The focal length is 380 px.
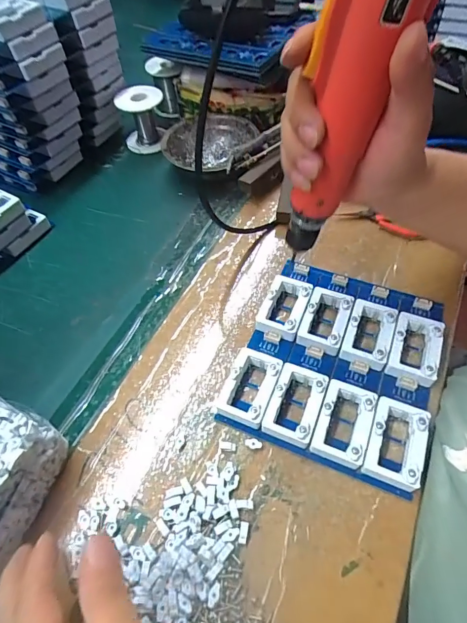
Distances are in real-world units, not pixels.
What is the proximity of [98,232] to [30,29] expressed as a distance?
22.0cm

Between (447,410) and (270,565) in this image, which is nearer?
(270,565)

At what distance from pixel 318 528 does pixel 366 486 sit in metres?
0.049

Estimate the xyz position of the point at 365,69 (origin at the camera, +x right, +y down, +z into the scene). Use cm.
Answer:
(7.1, -13.1, 20.6)

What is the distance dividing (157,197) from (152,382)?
26.8cm

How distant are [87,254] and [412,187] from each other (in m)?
0.357

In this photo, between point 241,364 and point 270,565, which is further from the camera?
point 241,364

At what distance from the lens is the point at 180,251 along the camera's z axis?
445 millimetres

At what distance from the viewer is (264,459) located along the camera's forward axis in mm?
308

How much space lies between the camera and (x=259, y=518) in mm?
282

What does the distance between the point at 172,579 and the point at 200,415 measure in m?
0.117

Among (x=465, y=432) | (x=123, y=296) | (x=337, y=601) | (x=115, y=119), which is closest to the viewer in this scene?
(x=337, y=601)

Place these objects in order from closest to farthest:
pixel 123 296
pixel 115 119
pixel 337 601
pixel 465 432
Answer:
pixel 337 601 < pixel 465 432 < pixel 123 296 < pixel 115 119

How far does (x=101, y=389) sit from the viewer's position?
35.1 cm

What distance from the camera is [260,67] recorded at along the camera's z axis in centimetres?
45.9

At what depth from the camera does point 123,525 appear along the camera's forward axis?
0.937 ft

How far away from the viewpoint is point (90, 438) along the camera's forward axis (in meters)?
0.322

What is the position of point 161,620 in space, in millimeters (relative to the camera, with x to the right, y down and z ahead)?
(-46, 198, 244)

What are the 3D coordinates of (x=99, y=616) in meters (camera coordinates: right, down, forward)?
(-0.067, 0.152, 0.190)

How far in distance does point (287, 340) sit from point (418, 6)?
25.1cm

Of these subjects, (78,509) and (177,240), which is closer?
(78,509)

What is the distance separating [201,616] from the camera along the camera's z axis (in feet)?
0.818

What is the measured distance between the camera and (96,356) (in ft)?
1.221
